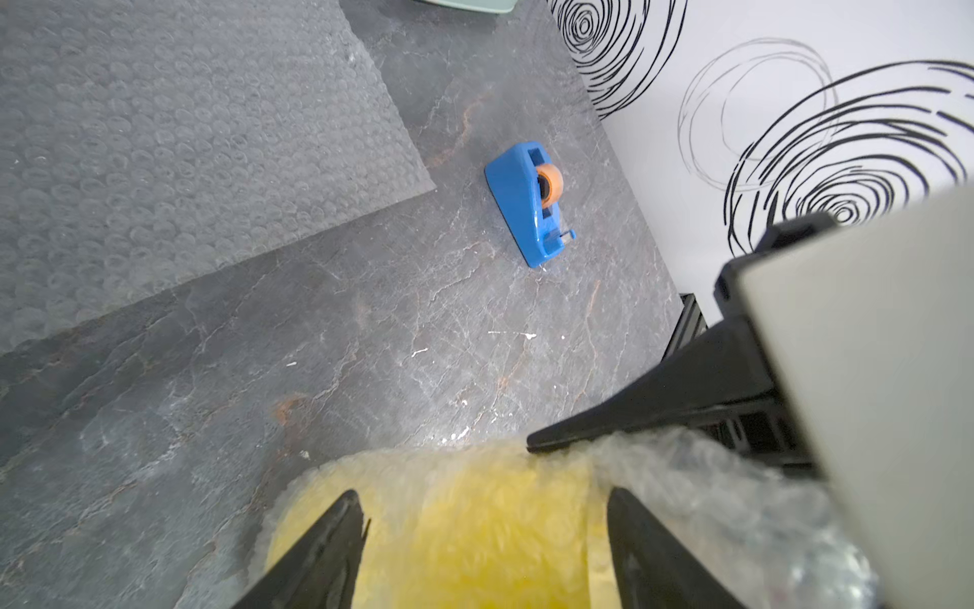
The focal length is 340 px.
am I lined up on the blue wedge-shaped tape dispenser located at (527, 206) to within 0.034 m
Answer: No.
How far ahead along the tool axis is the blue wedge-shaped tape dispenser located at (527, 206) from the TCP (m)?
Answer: Around 0.298 m forward.
